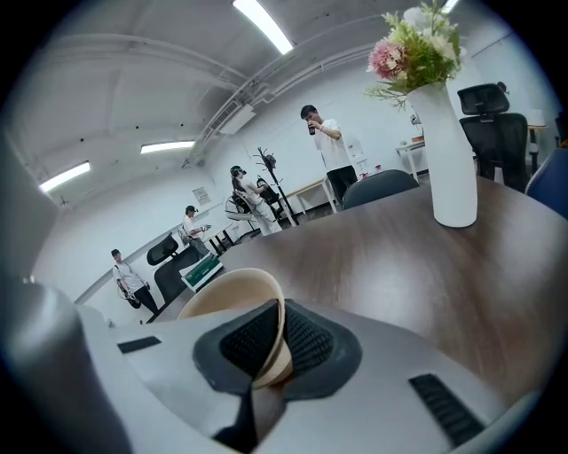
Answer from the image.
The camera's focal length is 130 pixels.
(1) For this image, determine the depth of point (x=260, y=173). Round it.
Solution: 3.3 m
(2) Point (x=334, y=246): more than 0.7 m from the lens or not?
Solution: no
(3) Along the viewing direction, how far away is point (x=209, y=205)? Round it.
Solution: 3.7 m
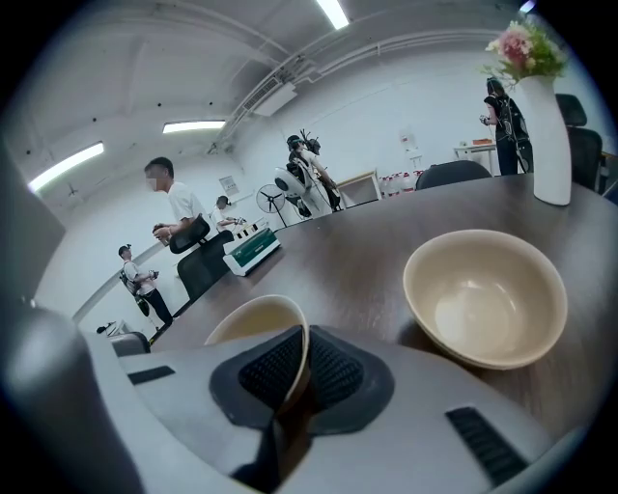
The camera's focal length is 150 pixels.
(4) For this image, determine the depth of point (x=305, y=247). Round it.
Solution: 0.4 m
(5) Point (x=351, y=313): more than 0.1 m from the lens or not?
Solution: yes
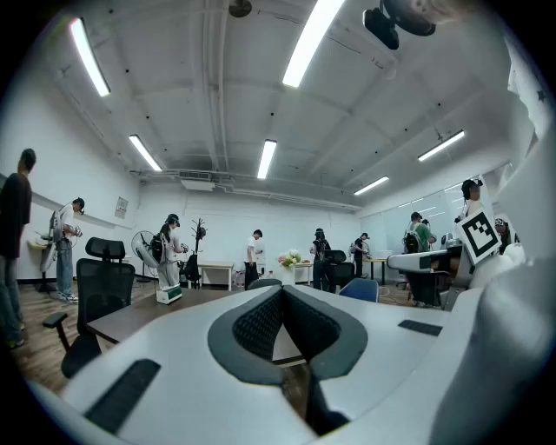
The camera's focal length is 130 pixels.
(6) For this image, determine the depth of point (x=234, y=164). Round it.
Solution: 3.5 m
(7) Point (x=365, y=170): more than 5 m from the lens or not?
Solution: no
